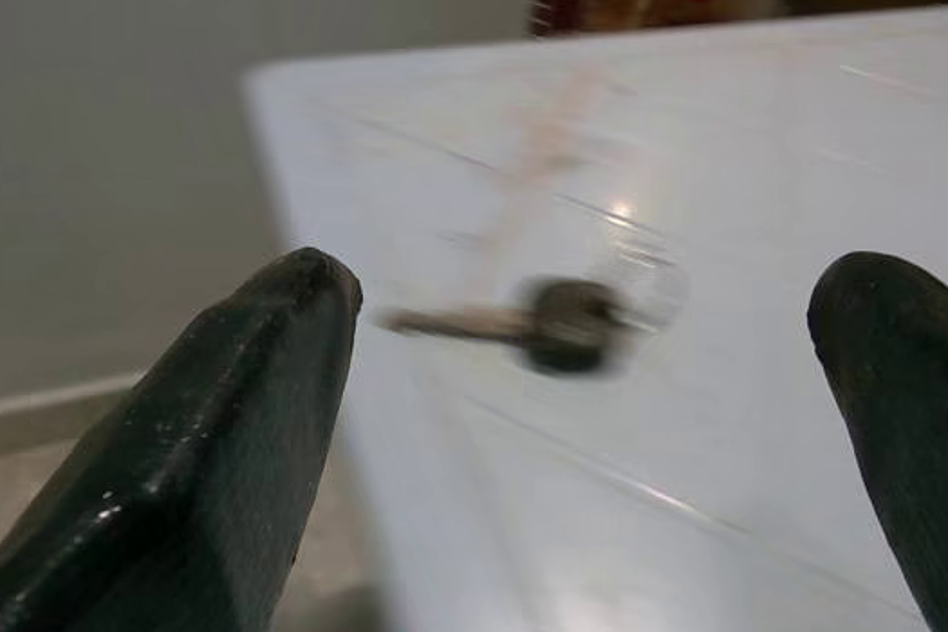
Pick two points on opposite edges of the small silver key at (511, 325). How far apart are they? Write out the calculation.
Actual span: about 7.9 cm
Opposite edges: (385, 325), (622, 325)
Span in pixels = 622 - 385 = 237 px
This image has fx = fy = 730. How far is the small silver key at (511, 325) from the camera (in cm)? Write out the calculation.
Distance = focal length * actual span / span in pixels = 730 * 7.9 / 237 = 24.3 cm
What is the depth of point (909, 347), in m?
0.080
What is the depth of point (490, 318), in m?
0.247
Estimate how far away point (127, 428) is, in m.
0.062
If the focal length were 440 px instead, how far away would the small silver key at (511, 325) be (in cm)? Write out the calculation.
Distance = focal length * actual span / span in pixels = 440 * 7.9 / 237 = 14.7 cm
